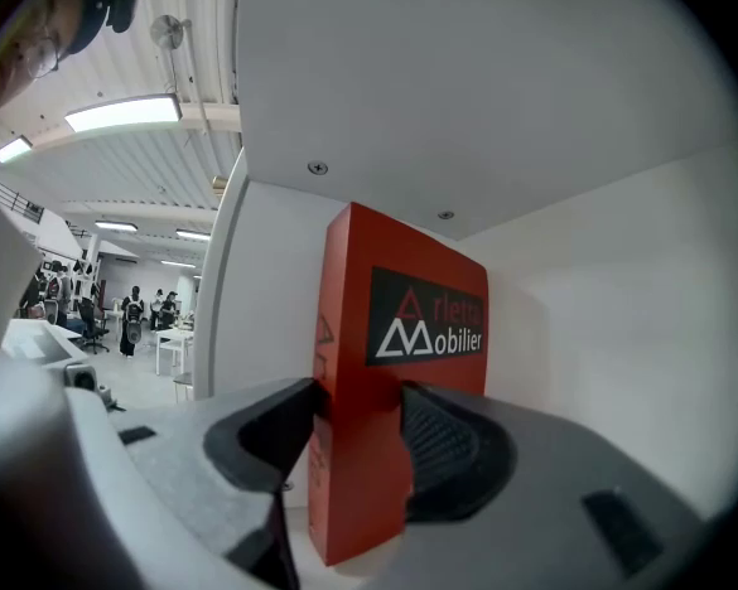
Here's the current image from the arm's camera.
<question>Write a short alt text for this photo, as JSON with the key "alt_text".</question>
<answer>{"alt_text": "A gripper's dark jaws around a red, book-like object inside a white compartment, with a bright workspace behind"}</answer>
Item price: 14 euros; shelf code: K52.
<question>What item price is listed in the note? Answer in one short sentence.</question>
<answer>The listed item price is 14 euros.</answer>
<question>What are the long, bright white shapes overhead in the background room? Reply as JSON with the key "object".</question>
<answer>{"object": "ceiling lights"}</answer>
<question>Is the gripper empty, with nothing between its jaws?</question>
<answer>No, it isn't empty.</answer>
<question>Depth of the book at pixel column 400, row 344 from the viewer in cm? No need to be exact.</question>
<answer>I'd say 11 centimetres.</answer>
